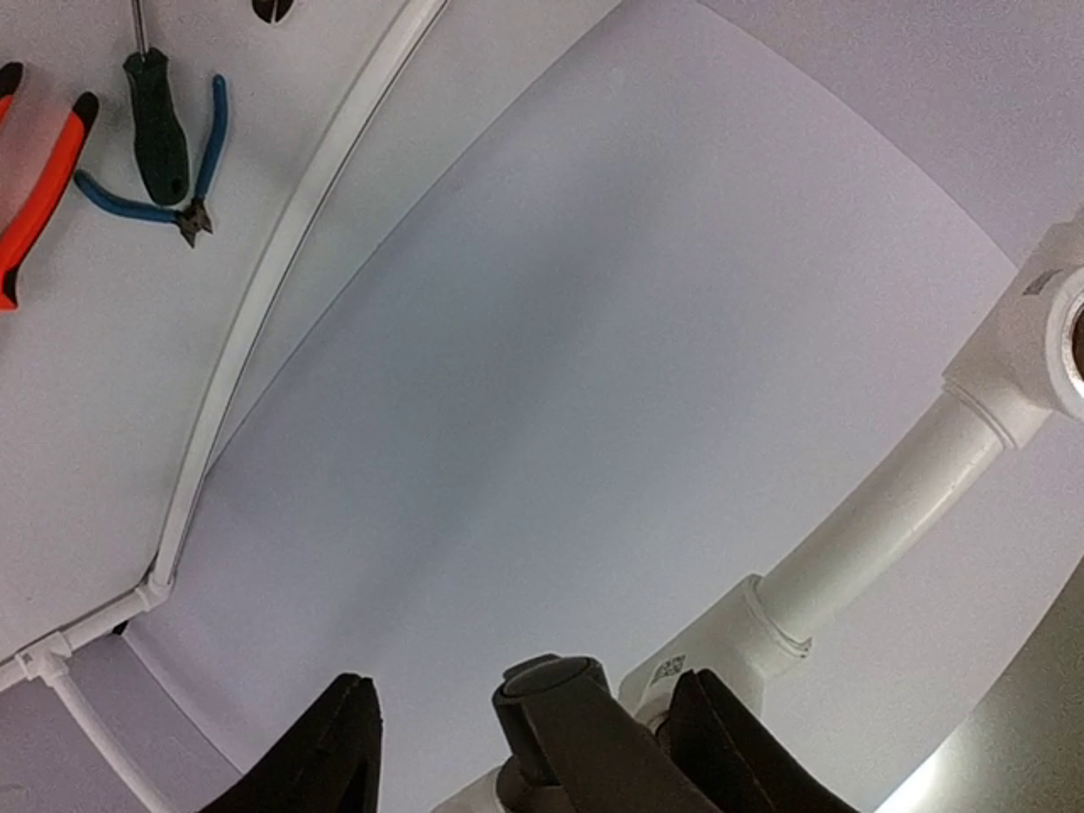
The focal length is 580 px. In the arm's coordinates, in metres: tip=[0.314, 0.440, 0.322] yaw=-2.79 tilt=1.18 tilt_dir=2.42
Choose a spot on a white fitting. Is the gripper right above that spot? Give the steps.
White fitting: pixel (712, 652)
Spot straight below the gripper: left of the picture
Gap right in the picture ≈ 0.028 m
Gap up in the picture ≈ -0.072 m
Picture right, in the arm's axes = (cos(yaw), sin(yaw)) = (cos(-2.79), sin(-2.79)) = (-0.939, -0.344)
Picture up, in the arm's axes = (-sin(yaw), cos(yaw)) = (0.344, -0.939)
Move = gap right * picture right + gap up * picture up = 0.028 * (-0.939, -0.344) + (-0.072) * (0.344, -0.939) = (-0.051, 0.058) m
Goal = tip + move = (0.314, 0.440) + (-0.051, 0.058) = (0.263, 0.498) m
Length of the move = sqrt((-0.051)^2 + 0.058^2) = 0.077 m
Lined up (within 0.02 m)? 0.077 >= 0.02, so no
